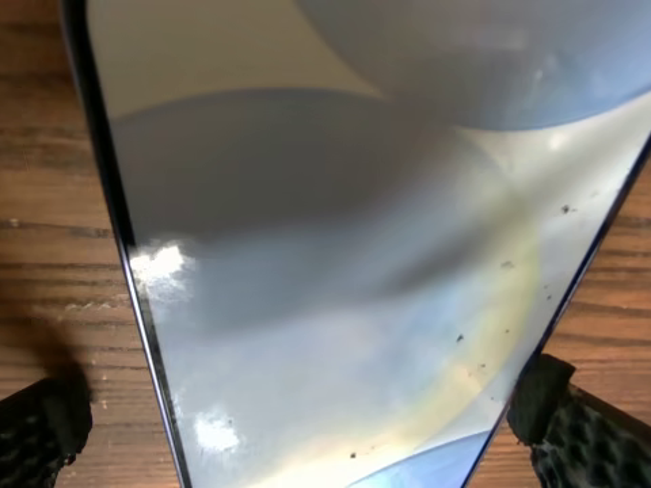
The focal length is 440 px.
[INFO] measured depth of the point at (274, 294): 7 cm
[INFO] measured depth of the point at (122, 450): 11 cm
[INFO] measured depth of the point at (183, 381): 8 cm
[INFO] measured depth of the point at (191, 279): 7 cm
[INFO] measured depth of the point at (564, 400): 8 cm
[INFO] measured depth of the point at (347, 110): 6 cm
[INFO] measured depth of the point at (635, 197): 9 cm
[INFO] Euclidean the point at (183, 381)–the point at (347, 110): 6 cm
